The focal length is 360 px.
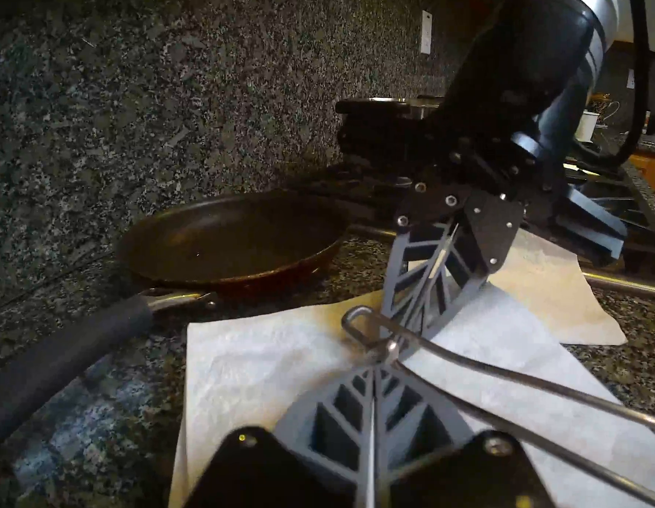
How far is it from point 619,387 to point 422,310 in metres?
0.154

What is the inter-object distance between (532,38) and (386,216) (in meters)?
0.334

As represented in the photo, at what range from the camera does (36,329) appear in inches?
10.81

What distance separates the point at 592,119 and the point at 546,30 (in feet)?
4.215

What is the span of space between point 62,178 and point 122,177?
0.063 m

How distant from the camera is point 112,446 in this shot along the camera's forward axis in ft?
0.577

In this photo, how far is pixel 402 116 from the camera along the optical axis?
0.171 metres

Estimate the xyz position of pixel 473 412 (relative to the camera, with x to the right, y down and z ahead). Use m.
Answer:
(0.055, 0.060, 0.125)

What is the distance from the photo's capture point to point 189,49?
1.358 feet

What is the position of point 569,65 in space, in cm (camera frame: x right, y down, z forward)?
(8.1, -6.6, 10.6)

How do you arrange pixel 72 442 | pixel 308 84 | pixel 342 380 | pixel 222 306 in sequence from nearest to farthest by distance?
pixel 342 380
pixel 72 442
pixel 222 306
pixel 308 84

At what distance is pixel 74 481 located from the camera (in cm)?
15.6

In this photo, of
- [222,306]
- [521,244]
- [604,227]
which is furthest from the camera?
[521,244]

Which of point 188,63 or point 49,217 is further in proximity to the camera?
point 188,63

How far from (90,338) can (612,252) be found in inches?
9.90

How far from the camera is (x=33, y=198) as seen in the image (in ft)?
1.032

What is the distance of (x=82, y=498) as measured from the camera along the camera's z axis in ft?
0.484

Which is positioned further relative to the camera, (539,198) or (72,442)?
(72,442)

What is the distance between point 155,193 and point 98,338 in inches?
11.24

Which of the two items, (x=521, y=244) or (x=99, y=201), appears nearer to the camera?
(x=521, y=244)

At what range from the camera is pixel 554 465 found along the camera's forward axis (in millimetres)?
103

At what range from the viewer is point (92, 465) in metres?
0.165

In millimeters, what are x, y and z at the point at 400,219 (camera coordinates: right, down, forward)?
(32, -16, 156)
